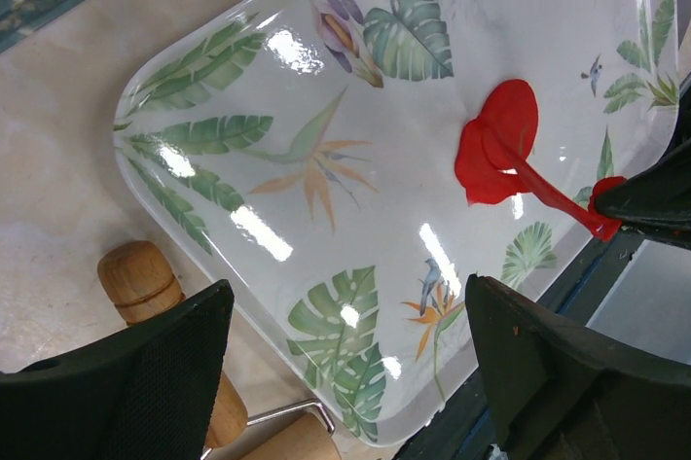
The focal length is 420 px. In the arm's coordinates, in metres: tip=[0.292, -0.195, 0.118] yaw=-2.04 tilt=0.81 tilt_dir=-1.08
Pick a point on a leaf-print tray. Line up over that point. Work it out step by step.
Leaf-print tray: pixel (290, 121)
Going straight down, the gripper lands at: (263, 232)
Error right in the image ≈ 0.017 m
Error up in the image ≈ 0.060 m
Image right, in the arm's axes = (cos(yaw), sin(yaw)) = (cos(-2.04), sin(-2.04)) = (-0.452, -0.892)
Image up, in the arm's axes = (-sin(yaw), cos(yaw)) = (0.892, -0.452)
Move = error right × image right + error up × image up = 0.017 × (-0.452, -0.892) + 0.060 × (0.892, -0.452) = (0.046, -0.042) m
Goal = tip + move = (0.292, -0.195) + (0.046, -0.042) = (0.338, -0.237) m
Length of the move = √(0.046² + (-0.042)²) = 0.062 m
Lined up already (within 0.02 m)? 0.062 ≥ 0.02, so no
